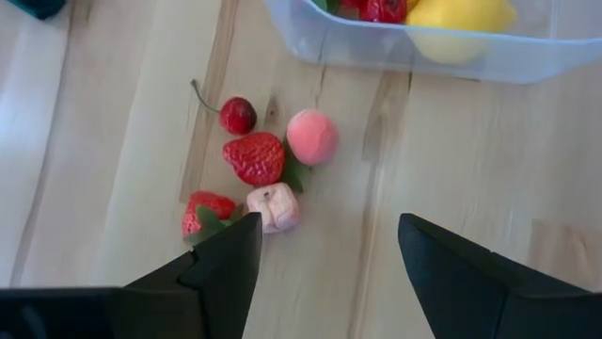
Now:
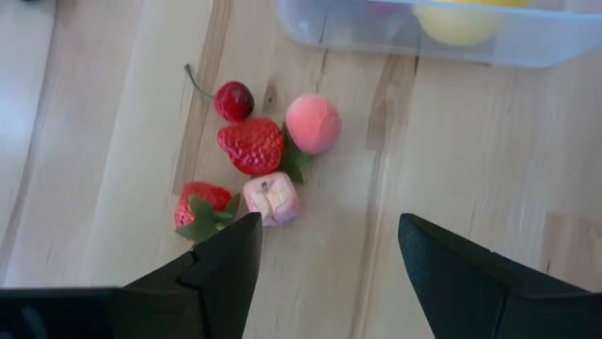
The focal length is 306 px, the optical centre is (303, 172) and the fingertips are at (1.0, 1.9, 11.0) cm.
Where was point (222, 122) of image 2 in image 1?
[227, 136]
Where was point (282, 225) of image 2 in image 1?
[283, 232]
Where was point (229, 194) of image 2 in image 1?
[233, 203]
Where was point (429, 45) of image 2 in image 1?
[422, 63]
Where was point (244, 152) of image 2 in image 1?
[247, 164]
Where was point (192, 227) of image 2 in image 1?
[198, 235]
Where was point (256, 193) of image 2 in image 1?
[259, 202]
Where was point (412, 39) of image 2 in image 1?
[406, 57]
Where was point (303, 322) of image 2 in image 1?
[303, 322]
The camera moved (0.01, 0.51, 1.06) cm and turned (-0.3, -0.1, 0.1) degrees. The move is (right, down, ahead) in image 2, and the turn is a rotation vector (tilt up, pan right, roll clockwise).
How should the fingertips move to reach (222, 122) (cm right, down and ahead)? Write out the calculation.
Same point in image 1: (227, 136)
Lens distortion: small, but the parallax is too slight for a reliable depth
Depth ≈ 18.5 cm
Right of the camera = (x - centre x) × depth / focal length = (222 - 303) × 18.5 / 306 = -4.9 cm
Down from the camera = (y - centre y) × depth / focal length = (122 - 172) × 18.5 / 306 = -3.0 cm
Offset = (right, down, depth) - fingertips = (-4.9, -3.0, 18.5) - (1.0, 1.9, 11.0) = (-5.9, -4.9, 7.5) cm
Is that point where the fingertips would close? no
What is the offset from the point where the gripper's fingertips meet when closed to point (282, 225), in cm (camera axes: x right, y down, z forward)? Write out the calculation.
Same point in image 1: (283, 232)
Lens distortion: small
With the camera's turn undone = (283, 232) rotated by (0.3, 0.1, -0.1) degrees = (284, 230)
Disparity in y = 230 - 225 = 5 px, too small to triangulate
Depth ≈ 17.9 cm
Right of the camera = (x - centre x) × depth / focal length = (282 - 303) × 17.9 / 306 = -1.2 cm
Down from the camera = (y - centre y) × depth / focal length = (225 - 172) × 17.9 / 306 = 3.1 cm
Offset = (right, down, depth) - fingertips = (-1.2, 3.1, 17.9) - (1.0, 1.9, 11.0) = (-2.2, 1.2, 6.9) cm
Is that point where the fingertips would close? no
